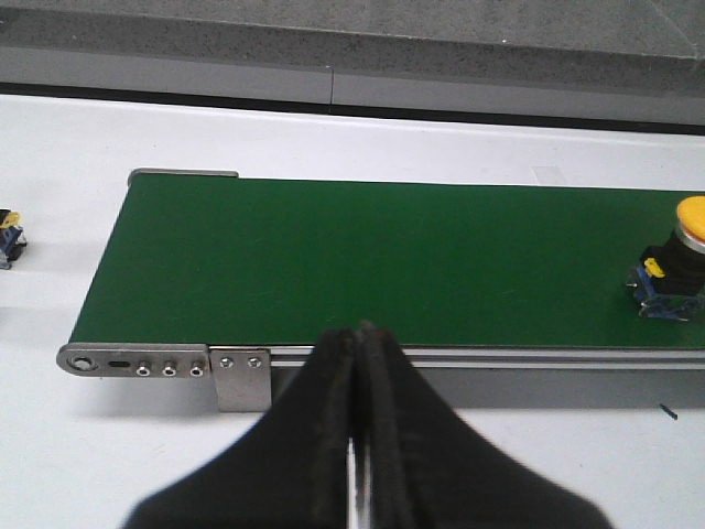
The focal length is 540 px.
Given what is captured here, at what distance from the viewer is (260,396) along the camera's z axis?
33.4cm

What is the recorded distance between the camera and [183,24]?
526 mm

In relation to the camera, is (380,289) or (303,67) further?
(303,67)

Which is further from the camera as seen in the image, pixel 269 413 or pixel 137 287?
pixel 137 287

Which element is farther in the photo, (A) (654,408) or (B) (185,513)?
(A) (654,408)

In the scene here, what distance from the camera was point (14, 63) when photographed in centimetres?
55.8

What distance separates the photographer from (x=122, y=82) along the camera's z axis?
57.6 cm

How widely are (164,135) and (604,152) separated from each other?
463 mm

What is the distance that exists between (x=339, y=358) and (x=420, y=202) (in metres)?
0.312

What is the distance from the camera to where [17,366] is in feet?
1.170

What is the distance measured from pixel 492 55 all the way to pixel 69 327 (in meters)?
0.453

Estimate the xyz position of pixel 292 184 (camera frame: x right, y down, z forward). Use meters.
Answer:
(-0.046, -0.042, 0.407)

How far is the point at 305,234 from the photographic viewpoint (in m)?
0.370

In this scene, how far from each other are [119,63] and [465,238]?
0.408m

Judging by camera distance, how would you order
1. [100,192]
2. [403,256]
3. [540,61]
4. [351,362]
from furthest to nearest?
1. [540,61]
2. [100,192]
3. [403,256]
4. [351,362]

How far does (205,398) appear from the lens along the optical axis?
1.155ft

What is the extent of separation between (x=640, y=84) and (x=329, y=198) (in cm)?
38.8

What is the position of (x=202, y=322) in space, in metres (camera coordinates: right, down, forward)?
(-0.087, 0.047, 0.311)

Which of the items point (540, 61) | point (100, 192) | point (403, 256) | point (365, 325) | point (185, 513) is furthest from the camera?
point (540, 61)

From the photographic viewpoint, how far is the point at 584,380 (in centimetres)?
38.4

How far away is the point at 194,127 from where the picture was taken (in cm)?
56.2

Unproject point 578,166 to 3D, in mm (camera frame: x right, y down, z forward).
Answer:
(235, -76, 565)

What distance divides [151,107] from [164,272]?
0.310 metres
